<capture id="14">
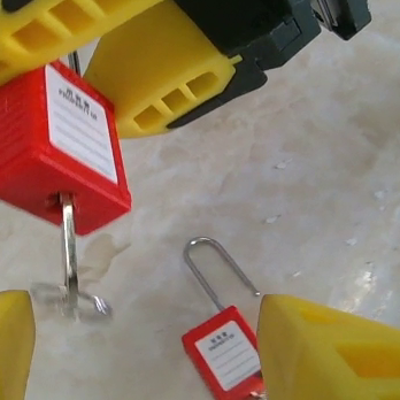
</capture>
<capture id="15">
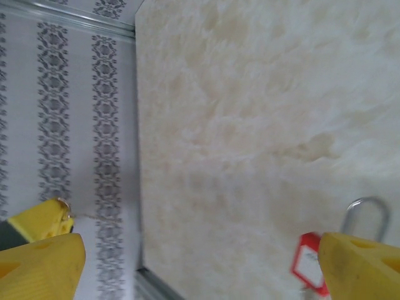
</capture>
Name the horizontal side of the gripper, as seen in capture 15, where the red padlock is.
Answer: right
